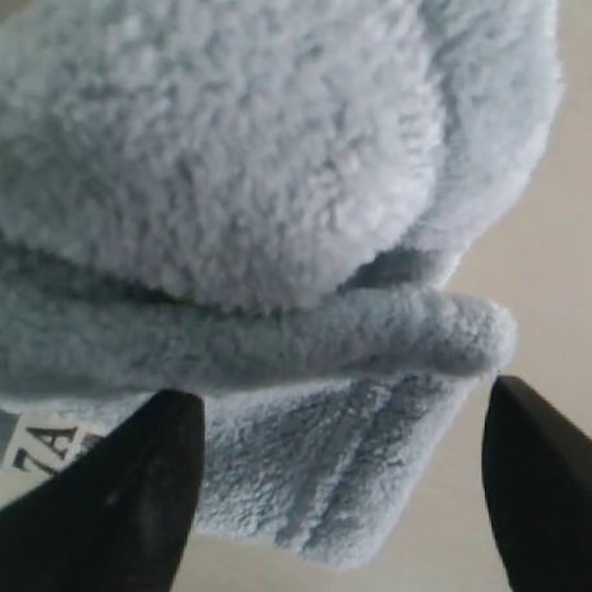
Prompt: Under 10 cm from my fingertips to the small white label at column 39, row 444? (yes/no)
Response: yes

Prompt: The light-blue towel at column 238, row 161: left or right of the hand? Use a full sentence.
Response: To center on the light-blue towel at column 238, row 161, the arm must translate left.

